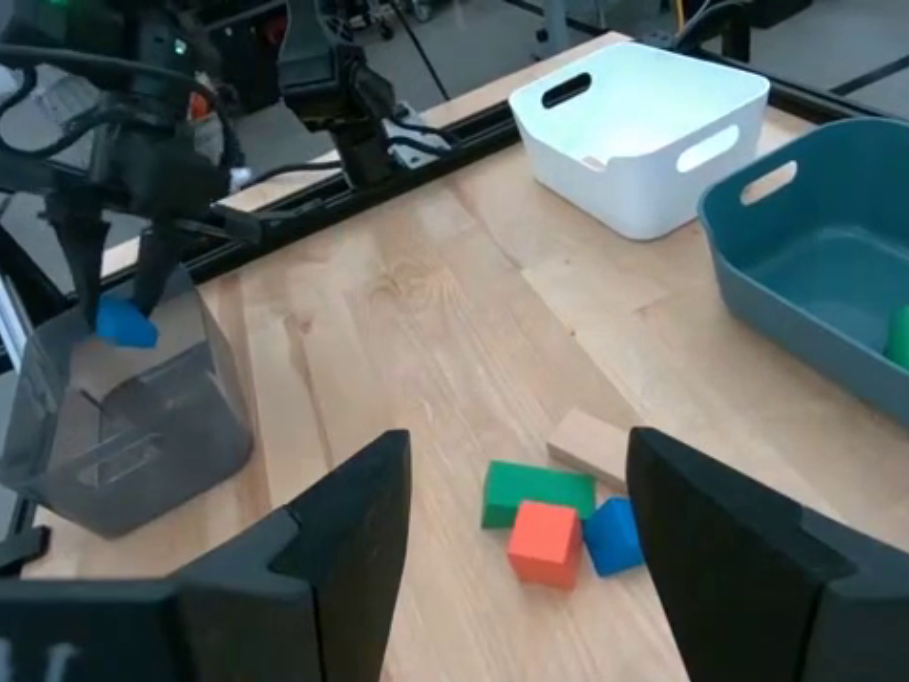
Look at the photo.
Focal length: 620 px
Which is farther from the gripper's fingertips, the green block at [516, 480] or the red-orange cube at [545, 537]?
the green block
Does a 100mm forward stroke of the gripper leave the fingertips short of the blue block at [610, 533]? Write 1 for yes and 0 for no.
1
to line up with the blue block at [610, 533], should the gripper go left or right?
right
